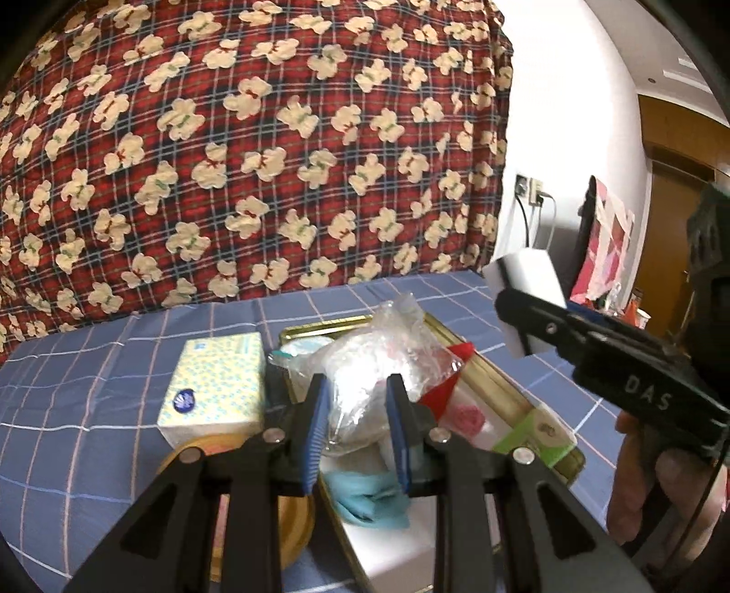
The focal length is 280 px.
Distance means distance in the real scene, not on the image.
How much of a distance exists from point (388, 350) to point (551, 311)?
0.269 feet

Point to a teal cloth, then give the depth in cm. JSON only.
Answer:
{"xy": [369, 499], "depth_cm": 15.3}

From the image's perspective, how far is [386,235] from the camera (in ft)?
1.843

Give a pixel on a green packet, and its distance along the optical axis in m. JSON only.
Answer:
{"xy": [539, 431], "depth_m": 0.169}

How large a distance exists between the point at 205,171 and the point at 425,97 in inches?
17.69

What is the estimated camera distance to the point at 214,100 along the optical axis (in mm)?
288

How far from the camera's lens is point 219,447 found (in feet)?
0.520

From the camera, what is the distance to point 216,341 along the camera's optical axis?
270mm

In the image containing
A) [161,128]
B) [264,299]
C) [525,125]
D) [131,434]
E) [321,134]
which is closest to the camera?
[131,434]

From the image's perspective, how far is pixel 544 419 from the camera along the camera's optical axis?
0.171 meters

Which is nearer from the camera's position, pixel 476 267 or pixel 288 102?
pixel 288 102

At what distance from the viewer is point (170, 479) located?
0.168 ft

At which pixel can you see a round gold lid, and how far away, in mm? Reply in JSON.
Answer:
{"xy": [292, 515], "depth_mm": 129}

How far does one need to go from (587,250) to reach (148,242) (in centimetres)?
111.3

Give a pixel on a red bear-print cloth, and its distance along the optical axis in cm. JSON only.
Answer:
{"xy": [251, 159], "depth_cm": 37.3}

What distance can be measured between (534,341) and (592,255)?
91.0cm

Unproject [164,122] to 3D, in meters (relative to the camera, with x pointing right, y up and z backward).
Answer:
(-0.287, 0.284, -0.267)

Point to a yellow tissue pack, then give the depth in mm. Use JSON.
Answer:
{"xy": [214, 388], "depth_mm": 209}

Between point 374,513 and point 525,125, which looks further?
point 525,125

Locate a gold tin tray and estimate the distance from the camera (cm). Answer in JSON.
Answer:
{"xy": [483, 365], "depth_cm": 26.9}

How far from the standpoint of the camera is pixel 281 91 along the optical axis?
327 mm

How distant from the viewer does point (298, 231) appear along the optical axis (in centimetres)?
48.3

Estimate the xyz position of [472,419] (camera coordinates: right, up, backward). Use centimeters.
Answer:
(9.9, -9.2, -21.2)
